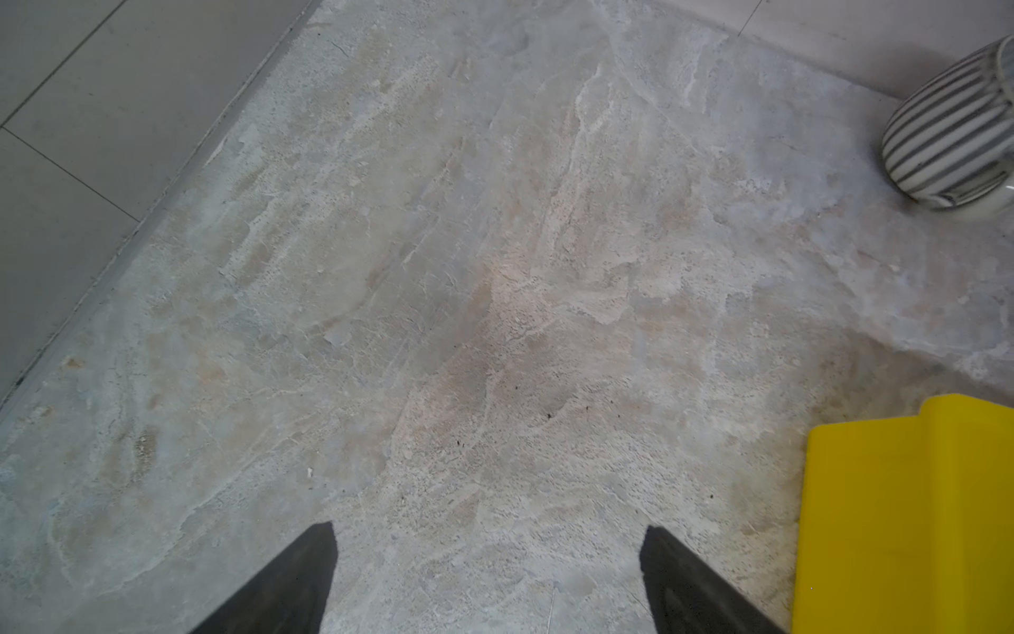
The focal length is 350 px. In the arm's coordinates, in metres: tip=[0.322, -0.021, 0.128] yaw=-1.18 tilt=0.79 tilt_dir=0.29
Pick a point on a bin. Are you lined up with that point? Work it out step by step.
Bin: at (906, 521)
Where the gripper would land if lowered vertically: (479, 484)
Offset right in the image ≈ 0.190 m
Offset up in the image ≈ -0.012 m
Image right, in the arm's axes = (cos(yaw), sin(yaw)) = (cos(-1.18), sin(-1.18)) = (0.381, -0.925)
Image up, in the arm's axes = (-sin(yaw), cos(yaw)) = (0.925, 0.381)
Move = offset right * image right + offset up * image up = 0.190 * (0.381, -0.925) + (-0.012) * (0.925, 0.381) = (0.061, -0.180) m
New position = tip + move = (0.322, -0.021) + (0.061, -0.180) = (0.383, -0.201) m
Distance to move = sqrt(0.061^2 + (-0.180)^2) = 0.190 m
Lined up (within 0.02 m)? 0.190 >= 0.02, so no
